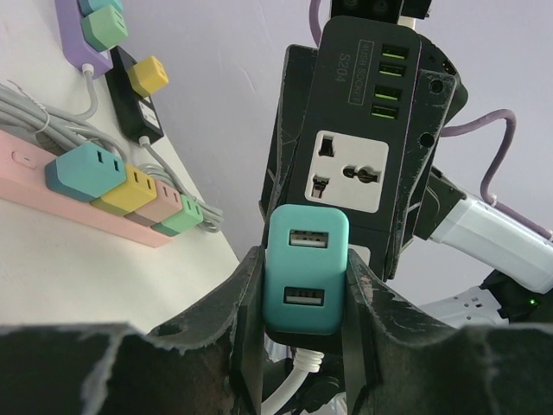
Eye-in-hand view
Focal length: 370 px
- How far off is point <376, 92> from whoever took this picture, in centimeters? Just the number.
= 17.8
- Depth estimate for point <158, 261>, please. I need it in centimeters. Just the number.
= 46.1
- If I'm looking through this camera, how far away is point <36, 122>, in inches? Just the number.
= 12.8
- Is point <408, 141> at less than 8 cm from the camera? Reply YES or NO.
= NO
